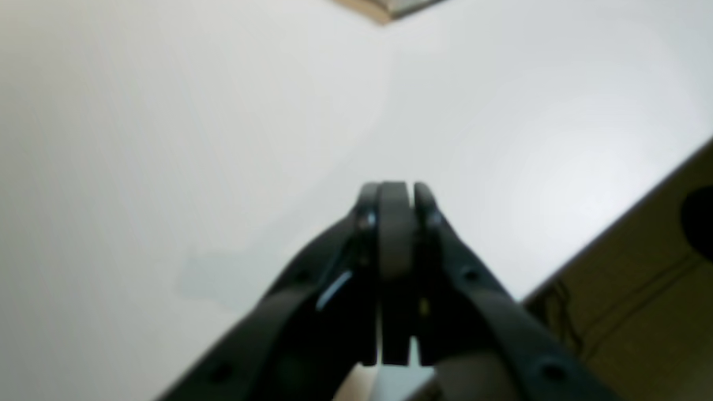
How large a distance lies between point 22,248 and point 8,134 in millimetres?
95

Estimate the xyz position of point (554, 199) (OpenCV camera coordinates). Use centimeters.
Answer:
(8.2, 0.0, 17.1)

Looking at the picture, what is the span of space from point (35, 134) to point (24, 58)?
0.10 m

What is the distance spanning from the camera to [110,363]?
0.535 ft

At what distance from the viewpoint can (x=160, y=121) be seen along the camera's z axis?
239 millimetres

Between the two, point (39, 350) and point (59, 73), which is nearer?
point (39, 350)

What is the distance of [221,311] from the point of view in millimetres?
165

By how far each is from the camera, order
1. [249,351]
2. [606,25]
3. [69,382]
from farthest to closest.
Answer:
[606,25] → [69,382] → [249,351]

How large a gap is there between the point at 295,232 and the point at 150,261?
0.06 m

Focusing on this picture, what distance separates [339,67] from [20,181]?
17.5cm

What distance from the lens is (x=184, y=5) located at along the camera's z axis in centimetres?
31.7

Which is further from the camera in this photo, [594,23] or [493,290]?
[594,23]

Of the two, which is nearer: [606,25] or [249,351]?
[249,351]

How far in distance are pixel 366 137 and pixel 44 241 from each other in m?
0.15

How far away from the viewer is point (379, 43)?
0.25 meters

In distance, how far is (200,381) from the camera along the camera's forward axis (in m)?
0.06

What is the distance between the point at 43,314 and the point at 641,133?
10.44 inches

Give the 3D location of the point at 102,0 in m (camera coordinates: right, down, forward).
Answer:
(-0.188, -0.148, 0.347)

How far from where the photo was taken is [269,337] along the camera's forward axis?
0.07m

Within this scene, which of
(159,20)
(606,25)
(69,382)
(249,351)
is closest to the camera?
(249,351)

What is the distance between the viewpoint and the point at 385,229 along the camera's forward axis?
0.10 metres

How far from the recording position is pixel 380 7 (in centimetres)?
27.1

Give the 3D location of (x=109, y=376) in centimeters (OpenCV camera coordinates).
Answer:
(-9.0, 6.5, 16.0)
